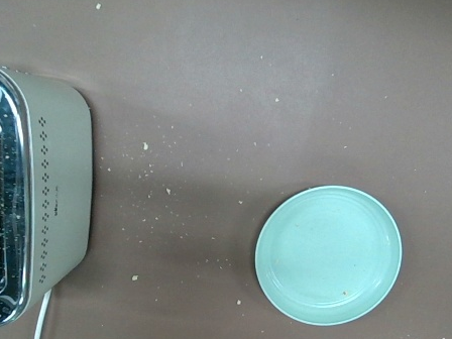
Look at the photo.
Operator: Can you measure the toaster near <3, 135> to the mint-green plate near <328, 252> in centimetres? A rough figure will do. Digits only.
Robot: 41
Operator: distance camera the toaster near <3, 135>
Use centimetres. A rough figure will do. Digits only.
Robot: 33
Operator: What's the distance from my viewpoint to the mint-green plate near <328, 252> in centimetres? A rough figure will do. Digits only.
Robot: 54
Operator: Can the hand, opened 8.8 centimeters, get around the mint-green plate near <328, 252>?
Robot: No.
